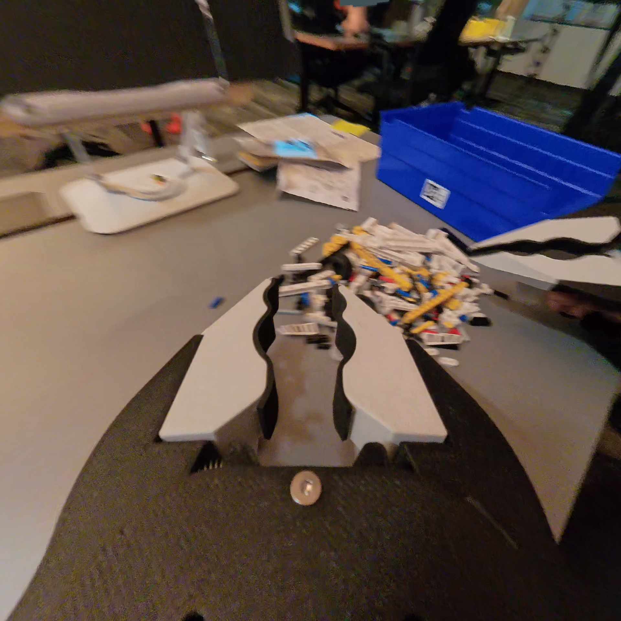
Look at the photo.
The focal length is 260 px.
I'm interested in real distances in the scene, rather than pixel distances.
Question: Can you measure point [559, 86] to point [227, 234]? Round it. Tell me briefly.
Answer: Straight line: 22ft.

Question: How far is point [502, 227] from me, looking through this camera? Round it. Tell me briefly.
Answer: That's 1ft.

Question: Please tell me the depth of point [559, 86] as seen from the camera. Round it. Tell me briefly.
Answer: About 14ft.

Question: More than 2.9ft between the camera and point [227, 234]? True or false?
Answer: false

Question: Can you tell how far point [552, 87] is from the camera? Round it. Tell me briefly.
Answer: Maybe 14ft.

